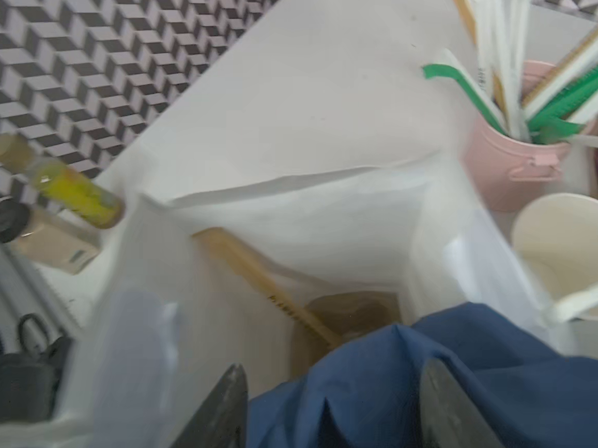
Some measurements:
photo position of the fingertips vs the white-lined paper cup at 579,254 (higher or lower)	lower
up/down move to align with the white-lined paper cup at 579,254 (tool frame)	4 in down
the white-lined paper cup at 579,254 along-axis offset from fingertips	7 in
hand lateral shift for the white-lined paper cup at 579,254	9 in to the right
